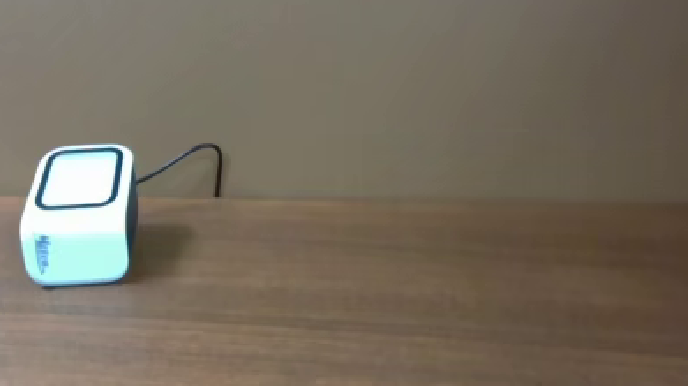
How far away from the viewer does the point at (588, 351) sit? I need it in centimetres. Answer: It's 41.6 centimetres away.
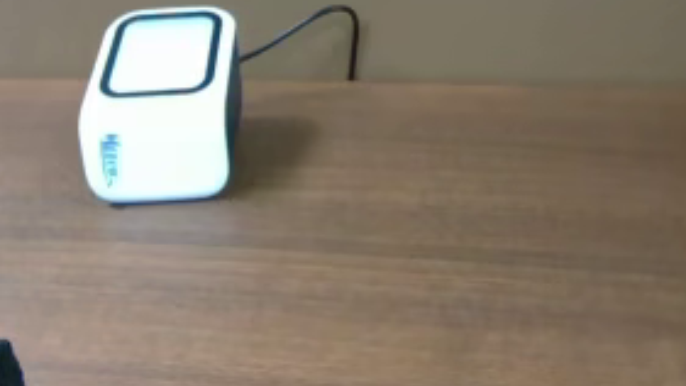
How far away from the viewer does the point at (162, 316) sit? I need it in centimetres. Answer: It's 41.3 centimetres away.
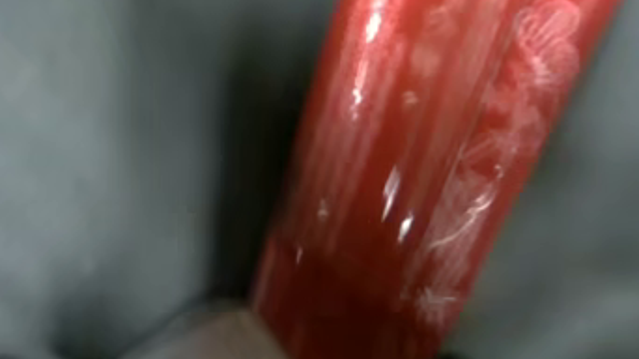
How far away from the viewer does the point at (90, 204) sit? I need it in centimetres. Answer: It's 10.2 centimetres away.
